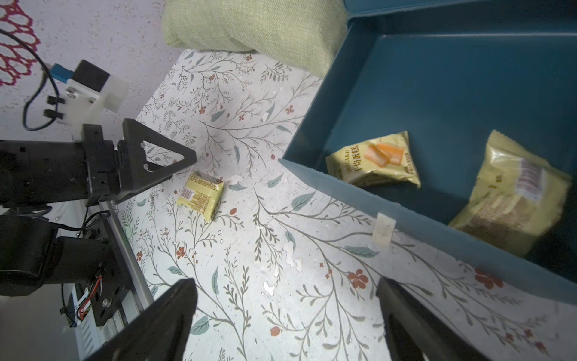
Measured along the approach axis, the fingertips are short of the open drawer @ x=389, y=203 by 4 cm.
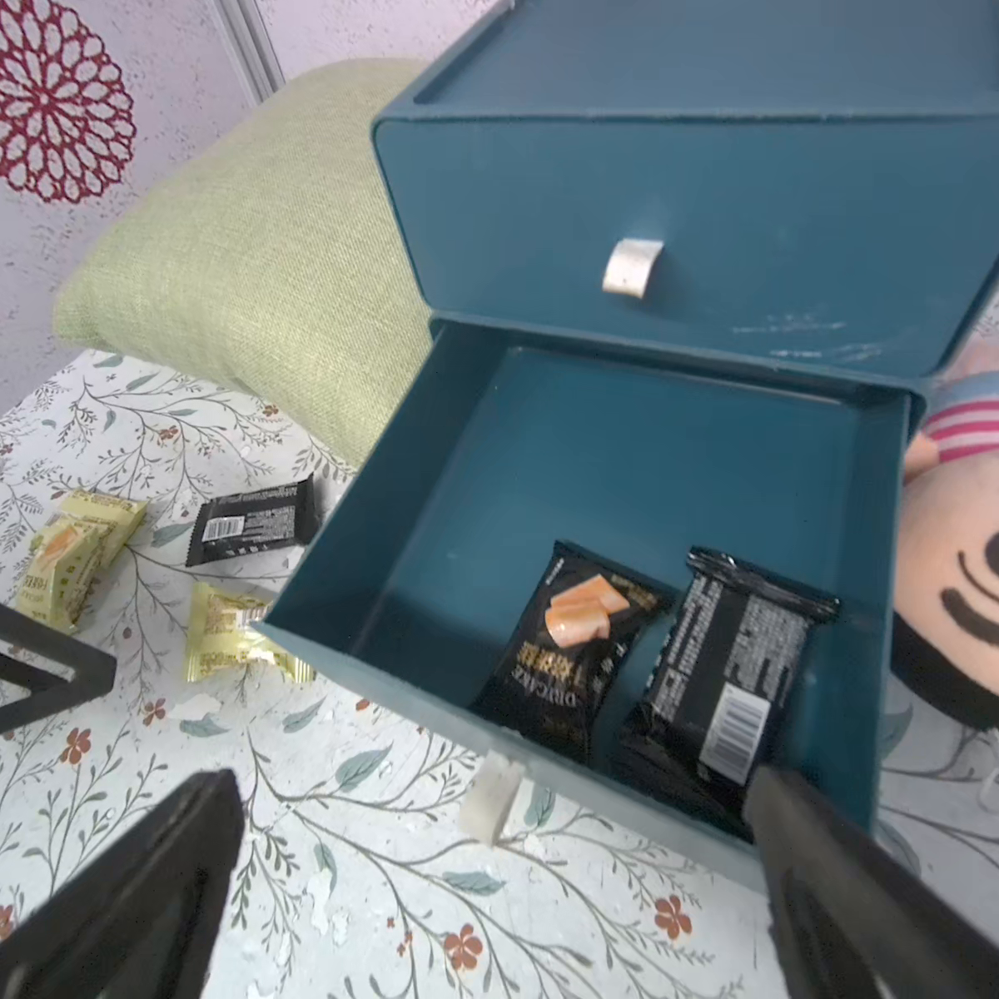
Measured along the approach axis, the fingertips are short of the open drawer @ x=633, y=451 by 18 cm.
